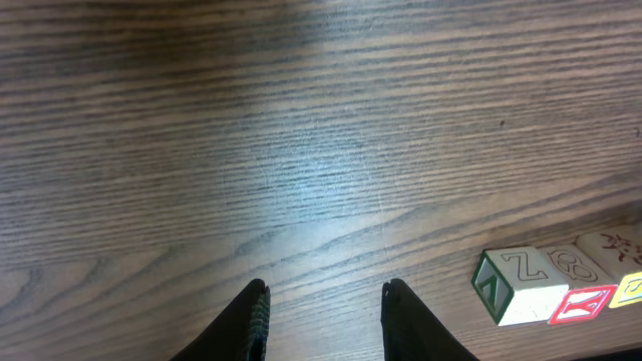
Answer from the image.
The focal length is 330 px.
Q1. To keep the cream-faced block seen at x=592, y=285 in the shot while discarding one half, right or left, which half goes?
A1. left

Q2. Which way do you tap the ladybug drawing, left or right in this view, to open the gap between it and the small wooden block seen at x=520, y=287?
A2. right

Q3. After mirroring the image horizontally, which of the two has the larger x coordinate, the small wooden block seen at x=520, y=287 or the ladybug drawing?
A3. the small wooden block

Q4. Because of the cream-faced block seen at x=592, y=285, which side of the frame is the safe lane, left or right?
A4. left

